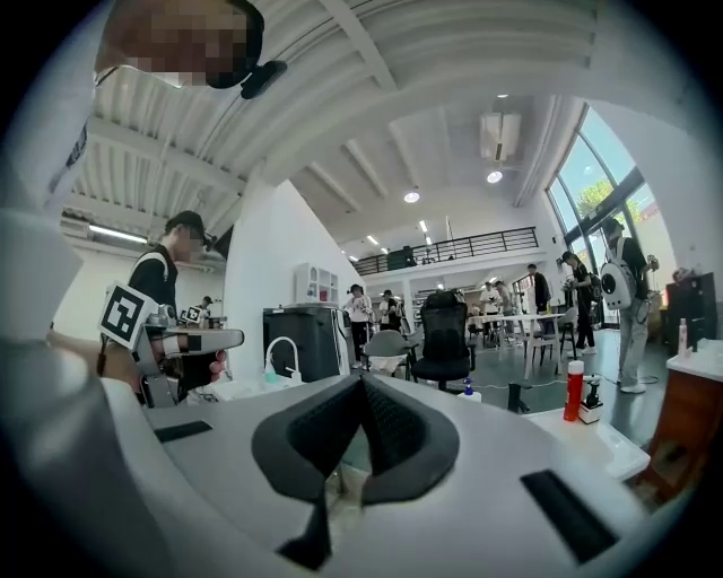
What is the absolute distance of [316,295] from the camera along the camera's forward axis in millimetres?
2858

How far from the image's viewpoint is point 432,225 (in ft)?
19.772

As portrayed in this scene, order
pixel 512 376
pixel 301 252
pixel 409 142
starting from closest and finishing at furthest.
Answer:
pixel 512 376 < pixel 301 252 < pixel 409 142

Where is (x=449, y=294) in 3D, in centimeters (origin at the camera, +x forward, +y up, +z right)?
(169.6, -3.7, 91.0)

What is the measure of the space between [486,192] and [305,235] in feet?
20.835

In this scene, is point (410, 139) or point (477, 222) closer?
point (410, 139)

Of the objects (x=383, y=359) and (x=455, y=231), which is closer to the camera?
(x=383, y=359)

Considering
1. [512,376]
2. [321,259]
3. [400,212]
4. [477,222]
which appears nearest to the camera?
[512,376]

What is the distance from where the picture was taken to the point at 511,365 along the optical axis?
6.500 feet

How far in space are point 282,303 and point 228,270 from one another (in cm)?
93.1

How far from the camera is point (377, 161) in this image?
4.825 meters

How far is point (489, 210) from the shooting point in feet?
15.987

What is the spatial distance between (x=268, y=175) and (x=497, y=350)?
15.408 ft

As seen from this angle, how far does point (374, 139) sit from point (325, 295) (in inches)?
185.15

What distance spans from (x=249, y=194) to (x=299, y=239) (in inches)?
58.49

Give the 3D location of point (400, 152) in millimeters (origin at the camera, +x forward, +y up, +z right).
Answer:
(4345, 4241, 1145)

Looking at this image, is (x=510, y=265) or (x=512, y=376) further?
(x=510, y=265)

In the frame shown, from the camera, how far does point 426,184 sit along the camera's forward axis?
550.7 centimetres

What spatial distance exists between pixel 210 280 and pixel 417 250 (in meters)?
6.476

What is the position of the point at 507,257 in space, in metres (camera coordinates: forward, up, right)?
(4.411, 1.039, 4.587)

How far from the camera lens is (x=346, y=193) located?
19.334 feet

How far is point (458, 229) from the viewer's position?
214.36 inches

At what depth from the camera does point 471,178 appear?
489.4cm
